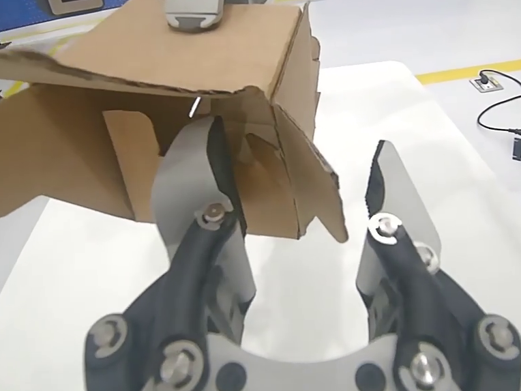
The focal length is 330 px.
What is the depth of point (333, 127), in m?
0.51
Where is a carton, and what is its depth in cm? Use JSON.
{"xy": [87, 135], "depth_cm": 12.1}
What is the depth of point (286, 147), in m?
0.11
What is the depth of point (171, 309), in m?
0.07
